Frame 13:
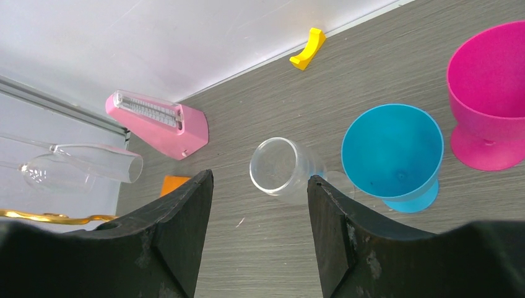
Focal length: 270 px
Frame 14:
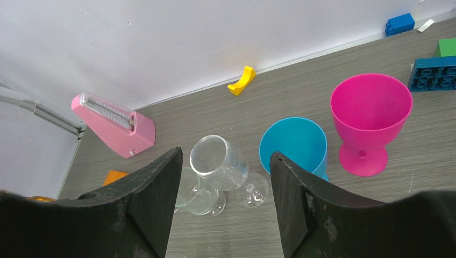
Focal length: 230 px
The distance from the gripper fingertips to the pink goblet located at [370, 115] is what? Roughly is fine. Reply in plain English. Looks like 0.28m.
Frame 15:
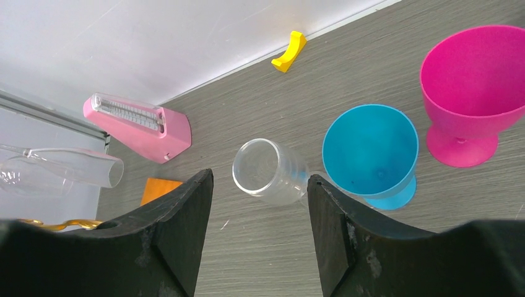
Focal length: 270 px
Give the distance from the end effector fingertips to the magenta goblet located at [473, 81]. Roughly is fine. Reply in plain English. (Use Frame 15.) My estimate: 0.26m.
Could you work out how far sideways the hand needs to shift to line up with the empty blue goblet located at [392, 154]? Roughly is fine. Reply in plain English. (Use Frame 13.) 0.15m to the right, roughly.
